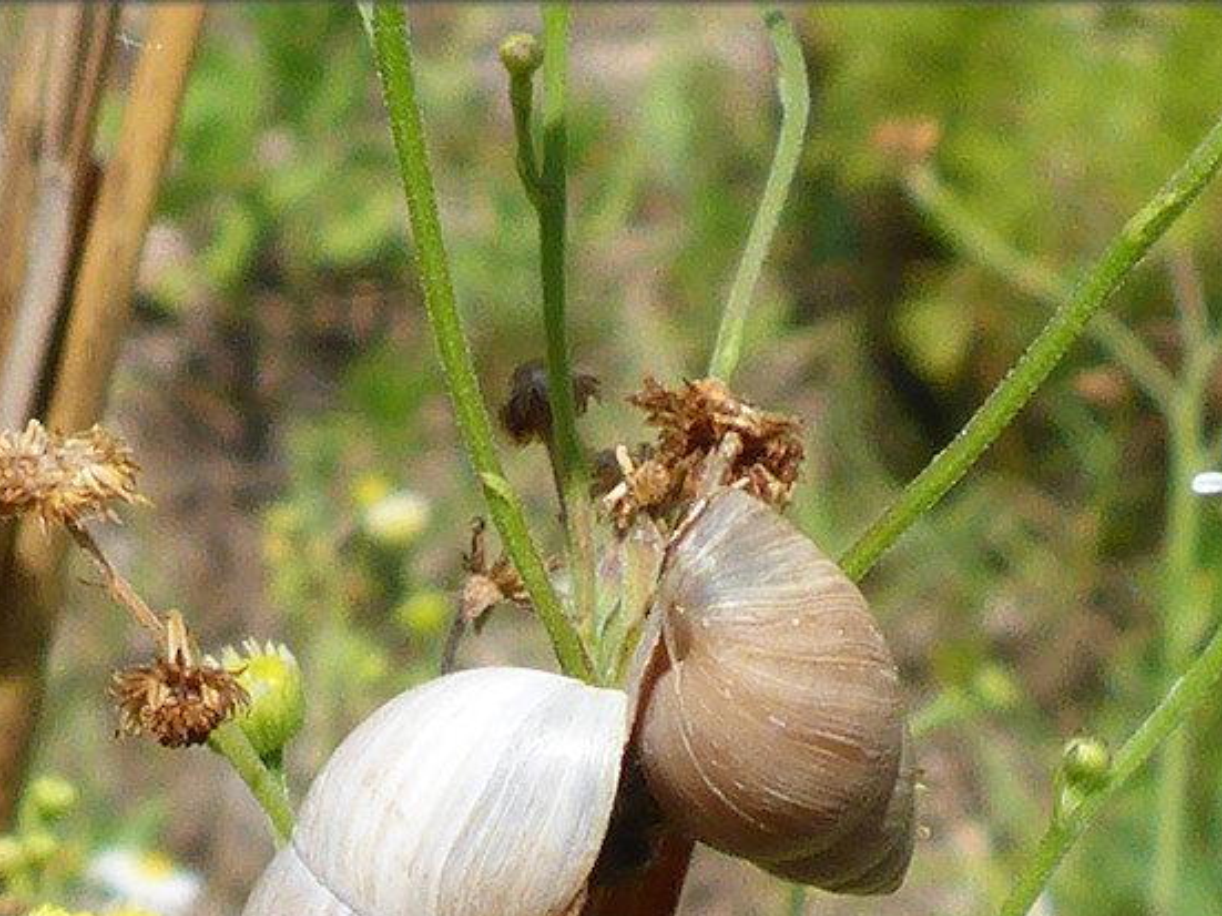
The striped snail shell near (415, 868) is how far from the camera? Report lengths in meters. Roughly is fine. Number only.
0.14

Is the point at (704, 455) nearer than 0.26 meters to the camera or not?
yes

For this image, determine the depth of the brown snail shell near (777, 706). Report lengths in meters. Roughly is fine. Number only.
0.14

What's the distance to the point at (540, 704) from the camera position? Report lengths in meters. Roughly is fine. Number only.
0.15

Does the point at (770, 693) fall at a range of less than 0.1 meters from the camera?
no

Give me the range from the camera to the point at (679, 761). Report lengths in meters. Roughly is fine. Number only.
0.14

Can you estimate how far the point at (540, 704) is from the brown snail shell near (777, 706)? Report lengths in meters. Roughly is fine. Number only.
0.01

